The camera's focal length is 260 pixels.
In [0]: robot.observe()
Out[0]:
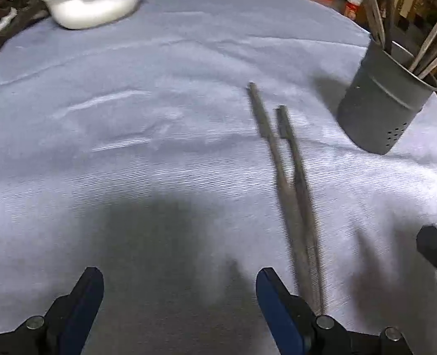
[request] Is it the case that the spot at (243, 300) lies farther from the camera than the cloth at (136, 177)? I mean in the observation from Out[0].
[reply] No
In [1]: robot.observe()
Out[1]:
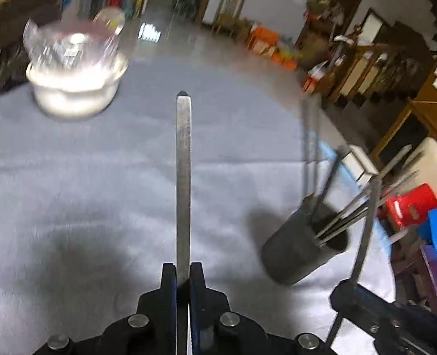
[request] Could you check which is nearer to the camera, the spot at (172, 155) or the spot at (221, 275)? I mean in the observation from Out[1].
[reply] spot at (221, 275)
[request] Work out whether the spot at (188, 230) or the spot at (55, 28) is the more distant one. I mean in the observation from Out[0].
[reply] spot at (55, 28)
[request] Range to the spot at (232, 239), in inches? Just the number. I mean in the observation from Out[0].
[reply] 6.2
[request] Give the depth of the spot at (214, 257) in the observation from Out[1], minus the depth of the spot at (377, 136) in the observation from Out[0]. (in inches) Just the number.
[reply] 3.3
